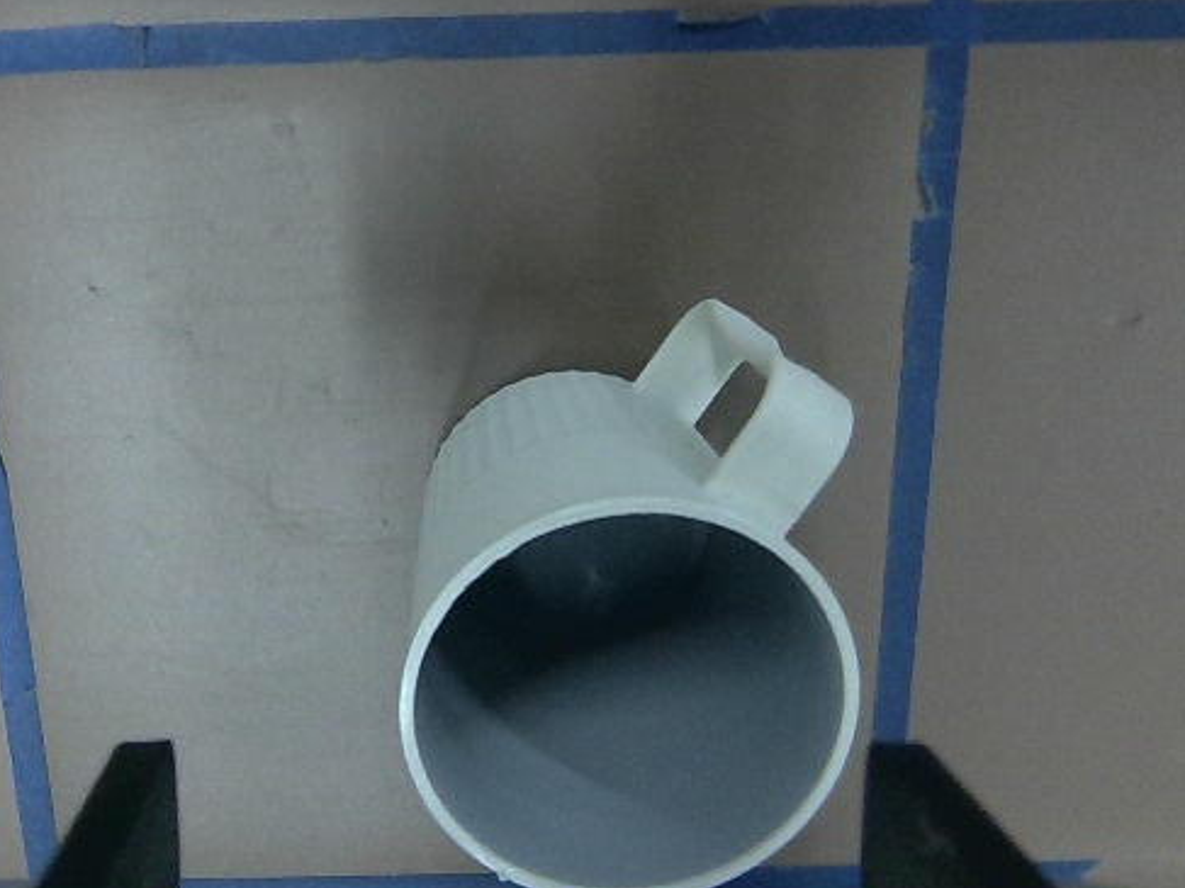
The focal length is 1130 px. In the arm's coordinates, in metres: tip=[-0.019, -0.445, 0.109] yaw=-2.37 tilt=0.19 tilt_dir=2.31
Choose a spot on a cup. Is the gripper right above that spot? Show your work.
Cup: pixel (626, 706)
Spot straight below the gripper: (478, 457)
Offset right in the image ≈ 0.030 m
Offset up in the image ≈ -0.043 m
Image right, in the arm's axes = (cos(yaw), sin(yaw)) = (cos(-2.37), sin(-2.37)) = (-0.717, -0.697)
Image up, in the arm's axes = (-sin(yaw), cos(yaw)) = (0.697, -0.717)
Move = offset right * image right + offset up * image up = 0.030 * (-0.717, -0.697) + (-0.043) * (0.697, -0.717) = (-0.051, 0.010) m
New position = tip + move = (-0.019, -0.445) + (-0.051, 0.010) = (-0.070, -0.435) m
Length of the move = sqrt((-0.051)^2 + 0.010^2) = 0.052 m
Lined up (within 0.02 m)? 0.052 >= 0.02, so no
